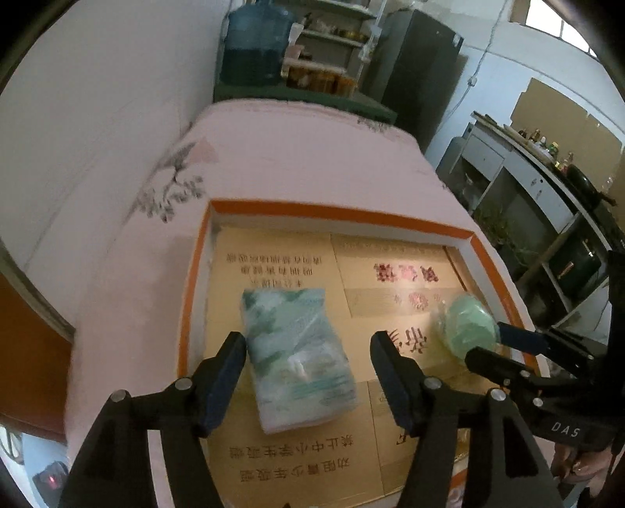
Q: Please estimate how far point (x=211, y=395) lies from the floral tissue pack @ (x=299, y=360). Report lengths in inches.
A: 2.0
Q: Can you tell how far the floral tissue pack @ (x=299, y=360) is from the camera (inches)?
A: 4.4
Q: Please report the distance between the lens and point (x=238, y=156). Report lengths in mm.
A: 292
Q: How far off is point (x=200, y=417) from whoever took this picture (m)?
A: 0.061
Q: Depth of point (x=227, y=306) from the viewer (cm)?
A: 15.5
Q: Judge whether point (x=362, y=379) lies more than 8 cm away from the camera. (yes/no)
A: yes
